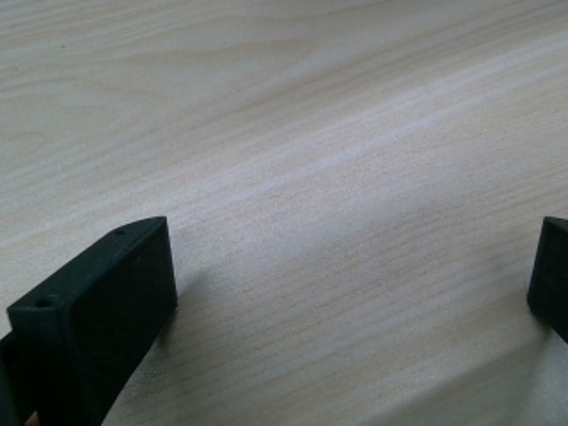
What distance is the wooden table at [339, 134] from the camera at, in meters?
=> Approx. 0.160 m
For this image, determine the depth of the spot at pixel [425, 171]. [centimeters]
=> Approx. 14.9 cm
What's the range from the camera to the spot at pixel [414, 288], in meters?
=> Approx. 0.129 m
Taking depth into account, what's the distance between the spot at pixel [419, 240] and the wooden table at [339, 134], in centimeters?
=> Approx. 5.6 cm
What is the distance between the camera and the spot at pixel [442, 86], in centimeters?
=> Approx. 16.8 cm
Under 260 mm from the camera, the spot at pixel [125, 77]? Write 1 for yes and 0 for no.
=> 1
